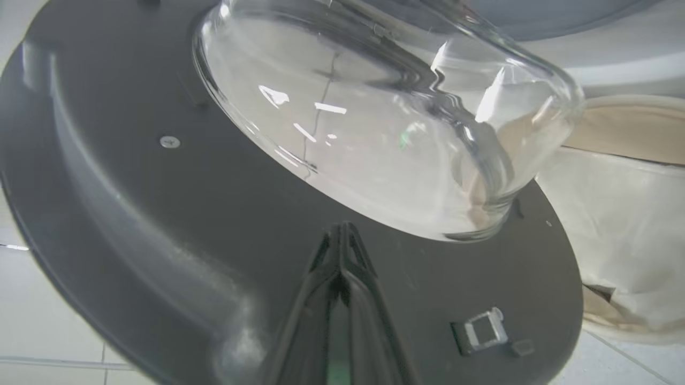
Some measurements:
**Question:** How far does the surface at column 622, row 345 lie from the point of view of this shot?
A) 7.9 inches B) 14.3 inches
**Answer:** B

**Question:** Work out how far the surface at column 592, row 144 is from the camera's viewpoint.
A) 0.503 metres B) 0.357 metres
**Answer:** B

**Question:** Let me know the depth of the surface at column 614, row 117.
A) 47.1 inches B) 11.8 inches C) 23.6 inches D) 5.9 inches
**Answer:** B

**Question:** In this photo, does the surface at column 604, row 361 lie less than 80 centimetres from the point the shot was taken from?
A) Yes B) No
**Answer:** A

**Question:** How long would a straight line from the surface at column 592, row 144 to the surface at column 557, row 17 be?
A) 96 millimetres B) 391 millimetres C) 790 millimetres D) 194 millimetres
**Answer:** D

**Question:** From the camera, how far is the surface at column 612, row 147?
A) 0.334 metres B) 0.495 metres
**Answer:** A

